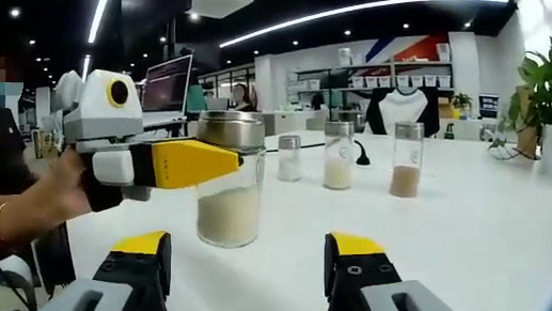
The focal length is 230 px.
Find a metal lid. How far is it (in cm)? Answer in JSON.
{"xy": [234, 129], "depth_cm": 12.8}
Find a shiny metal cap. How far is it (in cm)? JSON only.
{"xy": [405, 129], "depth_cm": 30.0}
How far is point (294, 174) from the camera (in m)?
0.440
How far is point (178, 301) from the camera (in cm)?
14.5
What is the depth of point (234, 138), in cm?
12.8
